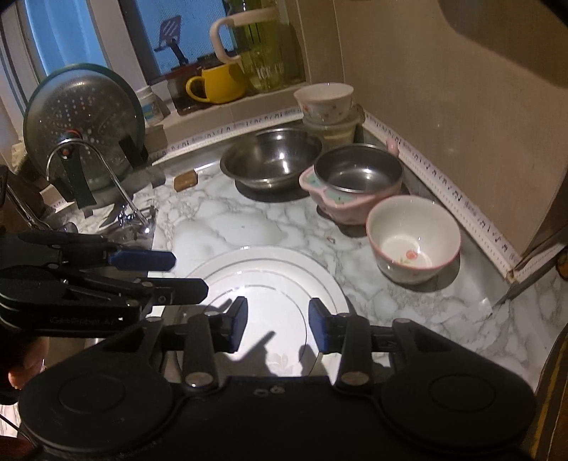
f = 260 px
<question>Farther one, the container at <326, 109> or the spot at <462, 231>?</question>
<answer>The container at <326, 109></answer>
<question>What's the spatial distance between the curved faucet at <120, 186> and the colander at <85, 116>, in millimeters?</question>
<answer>~197 millimeters</answer>
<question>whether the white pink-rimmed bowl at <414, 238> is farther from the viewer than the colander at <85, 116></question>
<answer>Nope</answer>
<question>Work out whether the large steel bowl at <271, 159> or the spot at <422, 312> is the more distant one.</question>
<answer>The large steel bowl at <271, 159></answer>
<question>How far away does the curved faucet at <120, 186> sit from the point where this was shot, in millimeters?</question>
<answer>~408 millimeters</answer>
